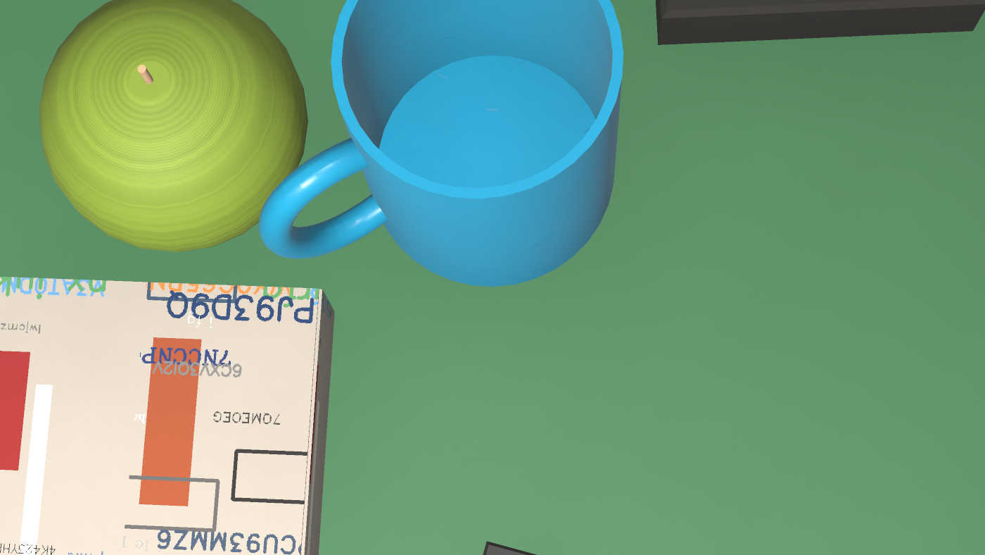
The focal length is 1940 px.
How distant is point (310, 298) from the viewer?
0.604 m

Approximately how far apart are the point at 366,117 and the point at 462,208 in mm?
76

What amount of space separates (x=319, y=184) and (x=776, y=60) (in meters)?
0.182

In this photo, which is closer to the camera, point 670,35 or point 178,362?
point 178,362

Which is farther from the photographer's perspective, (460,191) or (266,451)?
(266,451)

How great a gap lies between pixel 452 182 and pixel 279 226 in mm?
93

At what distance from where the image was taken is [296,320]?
1.979 ft

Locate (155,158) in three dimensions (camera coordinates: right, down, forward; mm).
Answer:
(-100, -35, 577)

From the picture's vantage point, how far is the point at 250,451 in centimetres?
59.4

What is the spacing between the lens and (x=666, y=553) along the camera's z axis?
61.6 cm

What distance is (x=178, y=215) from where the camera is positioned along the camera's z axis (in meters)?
0.588

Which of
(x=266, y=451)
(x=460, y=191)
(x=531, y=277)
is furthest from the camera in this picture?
(x=531, y=277)

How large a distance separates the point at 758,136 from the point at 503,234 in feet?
0.385

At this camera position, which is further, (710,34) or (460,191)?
(710,34)

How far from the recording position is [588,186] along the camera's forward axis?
1.885 feet

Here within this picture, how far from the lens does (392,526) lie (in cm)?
62.1

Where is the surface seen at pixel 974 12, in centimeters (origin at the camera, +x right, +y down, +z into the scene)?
(15.7, -8.6, 63.2)

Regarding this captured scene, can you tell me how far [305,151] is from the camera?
651 mm

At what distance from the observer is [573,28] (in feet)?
1.949

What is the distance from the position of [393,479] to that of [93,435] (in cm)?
9.6

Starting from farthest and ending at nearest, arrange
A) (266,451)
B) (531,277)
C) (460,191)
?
(531,277), (266,451), (460,191)

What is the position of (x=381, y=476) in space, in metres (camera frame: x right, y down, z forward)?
(-0.036, 0.064, 0.625)

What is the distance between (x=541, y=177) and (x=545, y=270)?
0.337 feet
